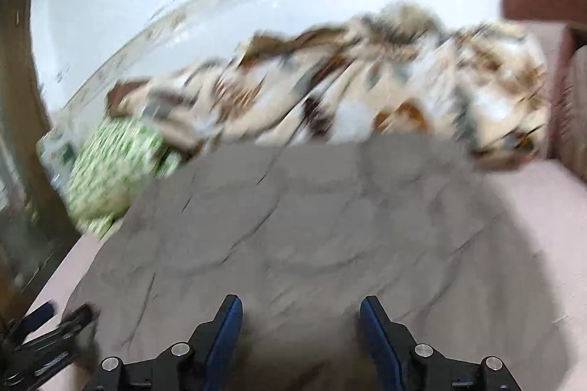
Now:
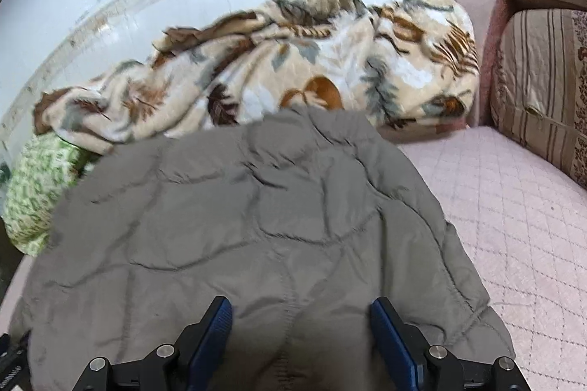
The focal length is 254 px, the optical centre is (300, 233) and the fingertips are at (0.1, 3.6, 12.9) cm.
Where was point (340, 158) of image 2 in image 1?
[448, 185]
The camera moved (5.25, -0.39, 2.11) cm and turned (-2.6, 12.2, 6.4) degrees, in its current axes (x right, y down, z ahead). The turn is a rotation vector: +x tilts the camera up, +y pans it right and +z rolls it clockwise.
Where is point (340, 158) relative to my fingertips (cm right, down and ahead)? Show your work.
Same point in image 1: (448, 185)
Lens distortion: too large to triangulate
Depth by eye ≈ 20.8 cm
Right of the camera ≈ 3.4 cm
Down from the camera ≈ -6.4 cm
From the fingertips = (right, down, depth) - fingertips = (3.4, -6.4, 20.8) - (0.1, 3.6, 12.9) = (3.3, -10.0, 7.9) cm
Between the fingers? no
